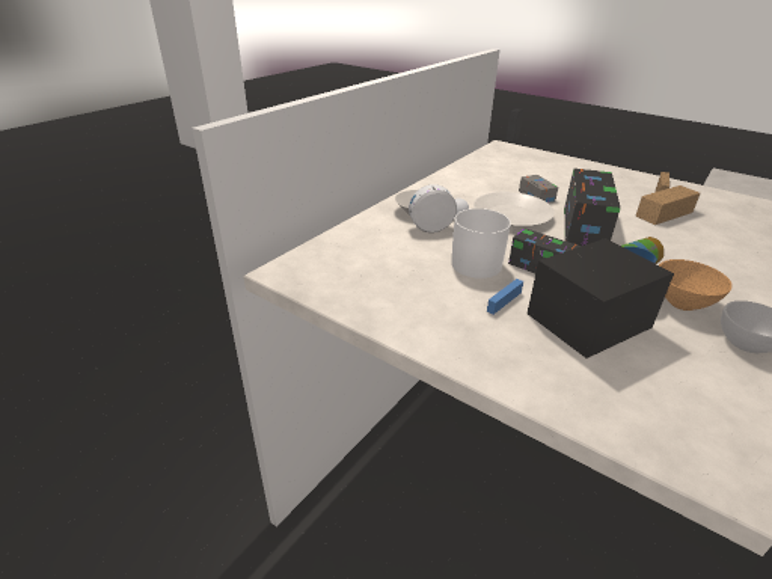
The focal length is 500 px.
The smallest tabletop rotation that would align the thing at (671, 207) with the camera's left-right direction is 30°.
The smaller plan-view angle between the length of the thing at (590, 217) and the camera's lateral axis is 74°.
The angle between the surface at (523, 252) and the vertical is 0°.
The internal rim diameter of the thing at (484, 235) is 3 inches.
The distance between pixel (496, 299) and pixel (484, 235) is 4 inches.
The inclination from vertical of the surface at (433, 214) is 0°.
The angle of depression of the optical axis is 34°.
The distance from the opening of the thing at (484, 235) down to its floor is 3 inches.
